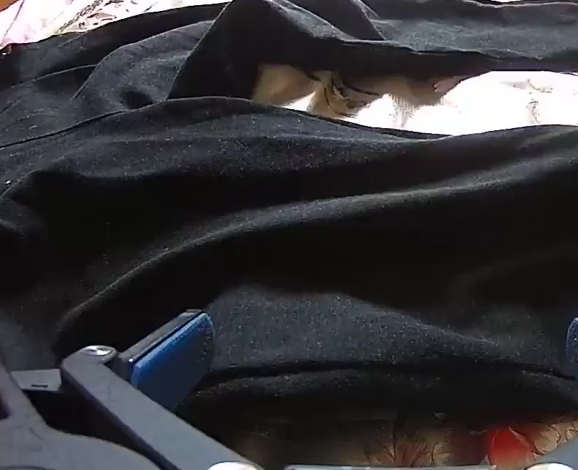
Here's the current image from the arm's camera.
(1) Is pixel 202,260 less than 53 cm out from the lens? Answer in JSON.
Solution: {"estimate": true}
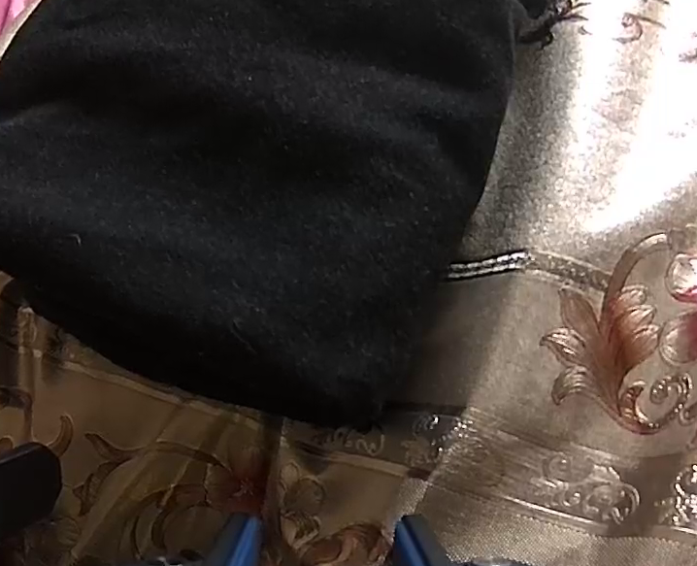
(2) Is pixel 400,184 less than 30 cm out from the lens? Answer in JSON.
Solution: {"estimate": true}
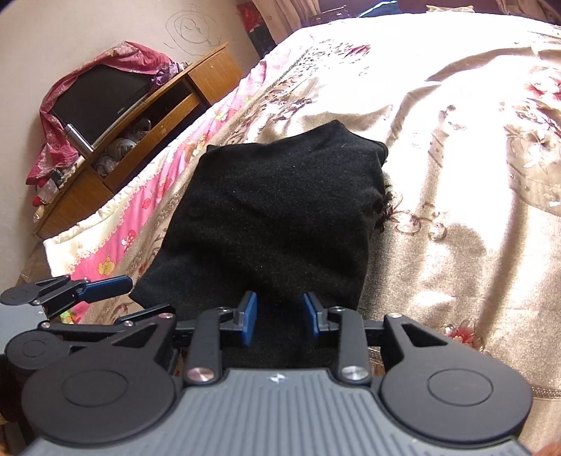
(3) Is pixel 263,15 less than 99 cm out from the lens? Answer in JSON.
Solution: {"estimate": false}
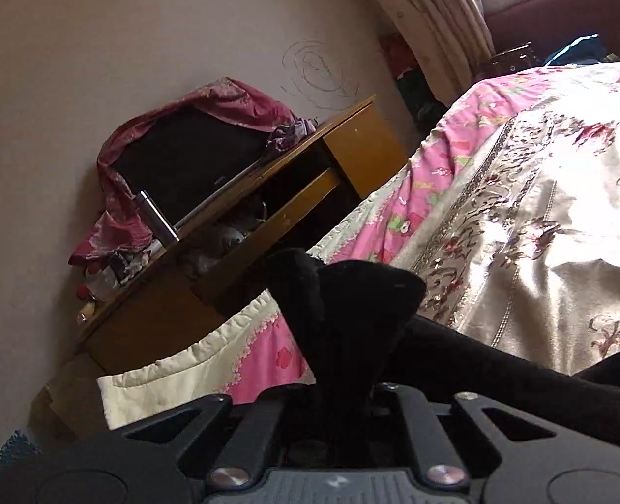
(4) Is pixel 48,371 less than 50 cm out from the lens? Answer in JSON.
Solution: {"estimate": false}
